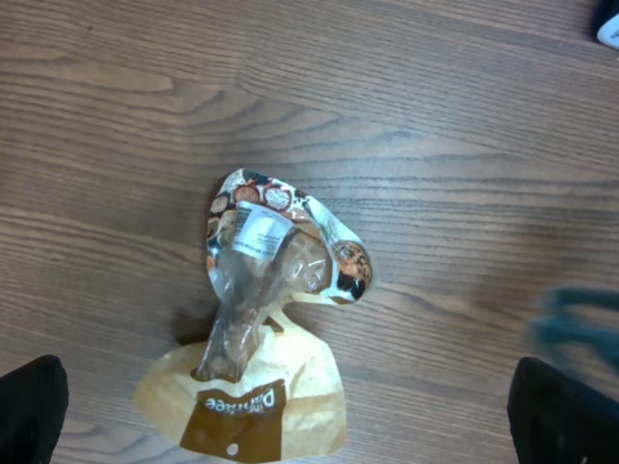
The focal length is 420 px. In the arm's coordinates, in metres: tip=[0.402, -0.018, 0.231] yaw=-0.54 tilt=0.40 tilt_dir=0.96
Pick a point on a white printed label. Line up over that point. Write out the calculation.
White printed label: at (263, 226)
Going straight down, the gripper lands at: (271, 267)
Gap right in the picture ≈ -0.005 m
Gap up in the picture ≈ 0.028 m
Picture right, in the arm's axes = (cos(yaw), sin(yaw)) = (cos(-0.54), sin(-0.54)) = (0.858, -0.514)
Picture up, in the arm's axes = (-sin(yaw), cos(yaw)) = (0.514, 0.858)
Move = gap right * picture right + gap up * picture up = -0.005 * (0.858, -0.514) + 0.028 * (0.514, 0.858) = (0.010, 0.027) m
New position = tip + move = (0.402, -0.018) + (0.010, 0.027) = (0.412, 0.009) m
Length of the move = sqrt(0.010^2 + 0.027^2) = 0.029 m
Already lined up (within 0.02 m)? 0.029 >= 0.02, so no
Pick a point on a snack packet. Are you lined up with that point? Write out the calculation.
Snack packet: at (237, 395)
Going straight down, the gripper lands at: (271, 267)
Gap right in the picture ≈ -0.021 m
Gap up in the picture ≈ -0.089 m
Picture right, in the arm's axes = (cos(yaw), sin(yaw)) = (cos(-0.54), sin(-0.54)) = (0.858, -0.514)
Picture up, in the arm's axes = (-sin(yaw), cos(yaw)) = (0.514, 0.858)
Move = gap right * picture right + gap up * picture up = -0.021 * (0.858, -0.514) + (-0.089) * (0.514, 0.858) = (-0.064, -0.066) m
New position = tip + move = (0.402, -0.018) + (-0.064, -0.066) = (0.338, -0.084) m
Length of the move = sqrt((-0.064)^2 + (-0.066)^2) = 0.092 m
Lined up (within 0.02 m)? 0.092 >= 0.02, so no
